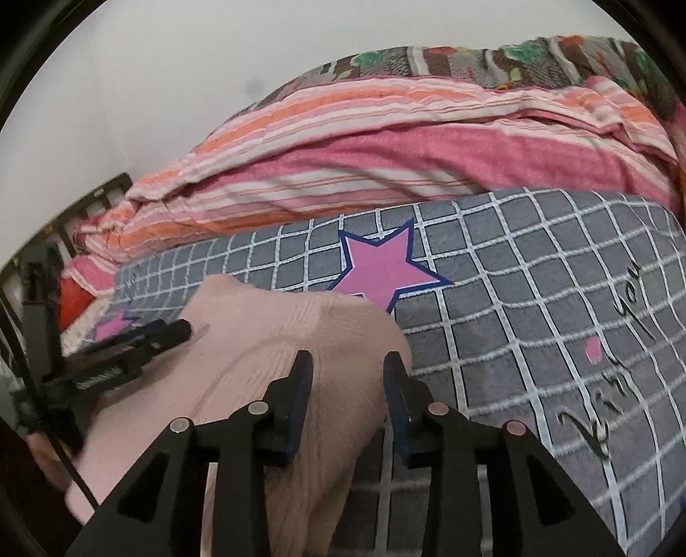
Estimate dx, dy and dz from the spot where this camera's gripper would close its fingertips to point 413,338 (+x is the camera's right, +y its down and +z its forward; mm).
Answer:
(47, -2, 62)

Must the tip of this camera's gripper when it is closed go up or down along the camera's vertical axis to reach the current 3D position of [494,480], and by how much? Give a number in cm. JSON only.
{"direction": "down", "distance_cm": 2.0}

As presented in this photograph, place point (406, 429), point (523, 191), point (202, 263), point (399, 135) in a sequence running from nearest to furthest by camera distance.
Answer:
point (406, 429), point (523, 191), point (399, 135), point (202, 263)

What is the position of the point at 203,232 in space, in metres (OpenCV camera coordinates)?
(-0.249, -0.104, 0.400)

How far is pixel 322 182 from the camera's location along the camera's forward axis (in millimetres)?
311

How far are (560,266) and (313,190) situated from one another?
291mm

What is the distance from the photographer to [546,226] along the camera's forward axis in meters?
0.196

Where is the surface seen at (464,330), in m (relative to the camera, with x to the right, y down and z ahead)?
(0.084, 0.027, 0.177)

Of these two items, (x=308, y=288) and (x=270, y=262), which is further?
(x=270, y=262)

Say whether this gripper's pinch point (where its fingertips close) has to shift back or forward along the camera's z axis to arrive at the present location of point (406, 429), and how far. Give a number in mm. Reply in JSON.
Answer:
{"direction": "back", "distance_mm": 56}

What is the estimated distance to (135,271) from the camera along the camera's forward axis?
40.9 centimetres

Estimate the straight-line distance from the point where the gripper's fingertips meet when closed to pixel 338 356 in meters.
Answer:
0.014

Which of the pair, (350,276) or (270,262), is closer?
(350,276)

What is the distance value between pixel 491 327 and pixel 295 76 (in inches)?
23.40

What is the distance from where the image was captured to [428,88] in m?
0.263

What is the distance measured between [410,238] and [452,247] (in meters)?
0.044

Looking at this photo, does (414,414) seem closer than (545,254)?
Yes

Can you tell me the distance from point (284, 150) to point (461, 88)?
10.33 inches

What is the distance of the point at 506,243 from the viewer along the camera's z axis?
0.703ft

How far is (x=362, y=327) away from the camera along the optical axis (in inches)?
6.25

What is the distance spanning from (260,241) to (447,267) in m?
0.234

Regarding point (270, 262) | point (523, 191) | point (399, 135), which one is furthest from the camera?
point (270, 262)

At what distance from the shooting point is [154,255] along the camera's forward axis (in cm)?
40.7

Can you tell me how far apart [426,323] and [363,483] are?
0.125 meters

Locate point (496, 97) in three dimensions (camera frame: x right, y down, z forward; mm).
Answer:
(179, -235, 216)

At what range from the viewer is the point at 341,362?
139 millimetres

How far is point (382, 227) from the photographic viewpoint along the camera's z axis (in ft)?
0.902
